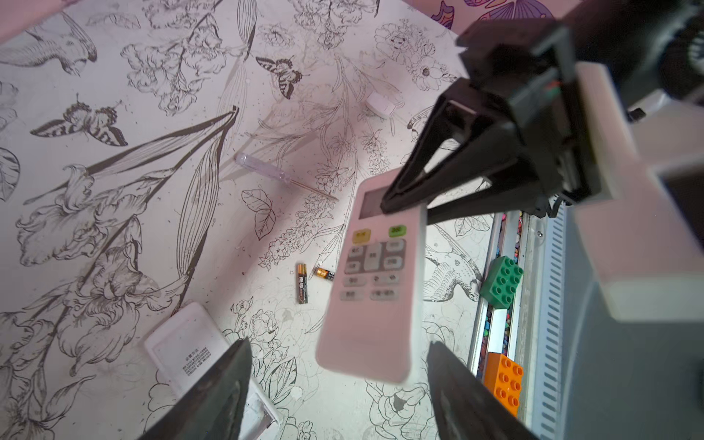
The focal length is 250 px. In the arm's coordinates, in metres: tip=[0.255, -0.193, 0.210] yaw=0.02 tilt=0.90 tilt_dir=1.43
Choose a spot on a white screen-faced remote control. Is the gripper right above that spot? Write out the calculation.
White screen-faced remote control: pixel (367, 344)
Spot straight below the gripper: (320, 350)
Gap right in the image: about 0.021 m
Gap up in the image: about 0.003 m
Image right, in the arm's axes = (cos(yaw), sin(yaw)) = (cos(0.02), sin(0.02)) = (1.000, 0.020)
Image up, in the arm's axes = (-sin(yaw), cos(yaw)) = (-0.020, 1.000)
Move = gap right * image right + gap up * image up = 0.021 * (1.000, 0.020) + 0.003 * (-0.020, 1.000) = (0.021, 0.003) m
Goal = tip + move = (0.255, -0.193) + (0.021, 0.003) = (0.276, -0.190) m
Length of the move = sqrt(0.021^2 + 0.003^2) = 0.021 m
Lined up (within 0.02 m)? 0.021 >= 0.02, so no
